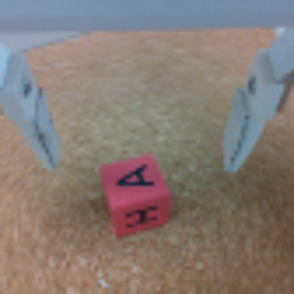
Operator: Is the pink block more than 50 mm in width? Write 1 for yes and 0 for no.
Robot: 0
Operator: Tell me the distance between the camera and the pink block. [millimetres] A rough figure will do. Leave out the unit.
Robot: 202
